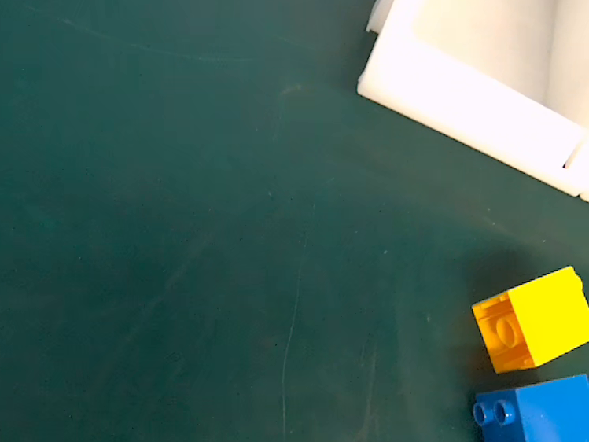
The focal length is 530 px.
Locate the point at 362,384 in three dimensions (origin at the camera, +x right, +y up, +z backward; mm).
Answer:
(29, -62, -214)

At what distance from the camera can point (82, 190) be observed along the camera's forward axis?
213 mm

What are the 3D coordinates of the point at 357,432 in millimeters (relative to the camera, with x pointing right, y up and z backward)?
(26, -77, -208)

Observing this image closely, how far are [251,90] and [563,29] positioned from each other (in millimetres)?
185

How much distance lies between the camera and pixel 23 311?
0.20 meters

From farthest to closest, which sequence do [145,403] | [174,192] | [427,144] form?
1. [427,144]
2. [174,192]
3. [145,403]

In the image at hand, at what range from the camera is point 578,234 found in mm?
255

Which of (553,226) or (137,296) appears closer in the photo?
(137,296)

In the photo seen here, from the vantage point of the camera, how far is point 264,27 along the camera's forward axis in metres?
0.25

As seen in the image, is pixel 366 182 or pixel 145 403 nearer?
pixel 145 403

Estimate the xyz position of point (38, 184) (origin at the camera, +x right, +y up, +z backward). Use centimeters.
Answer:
(-8.7, 1.3, -21.1)

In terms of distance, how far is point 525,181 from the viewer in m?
0.26

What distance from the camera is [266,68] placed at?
24.2 centimetres

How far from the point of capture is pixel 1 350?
0.641 ft

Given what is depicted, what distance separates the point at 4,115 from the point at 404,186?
0.16 m

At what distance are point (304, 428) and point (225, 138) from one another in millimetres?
113

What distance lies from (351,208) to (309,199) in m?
0.02

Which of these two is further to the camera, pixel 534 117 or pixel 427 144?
pixel 427 144

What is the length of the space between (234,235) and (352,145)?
0.07 metres

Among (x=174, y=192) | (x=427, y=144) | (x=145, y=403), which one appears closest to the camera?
(x=145, y=403)

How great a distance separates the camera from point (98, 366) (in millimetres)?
199

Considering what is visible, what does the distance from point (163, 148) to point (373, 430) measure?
13.3 cm

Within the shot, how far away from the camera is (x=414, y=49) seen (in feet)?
0.70
